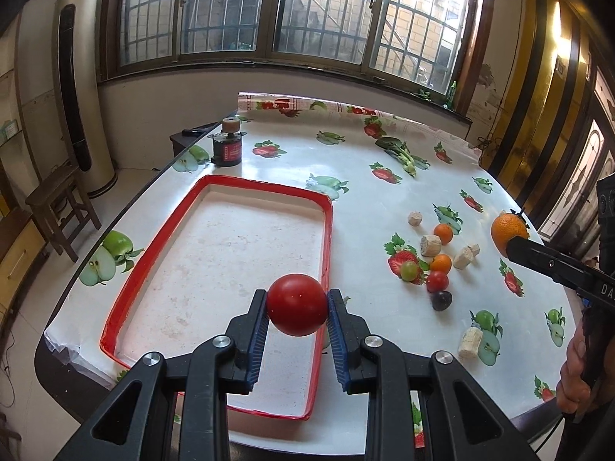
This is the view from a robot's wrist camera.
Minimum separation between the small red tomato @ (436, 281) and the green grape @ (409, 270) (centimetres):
1.5
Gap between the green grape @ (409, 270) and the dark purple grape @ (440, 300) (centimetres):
3.2
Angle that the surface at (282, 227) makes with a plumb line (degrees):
89
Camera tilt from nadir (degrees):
47
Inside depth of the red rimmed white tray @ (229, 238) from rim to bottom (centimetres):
2.4
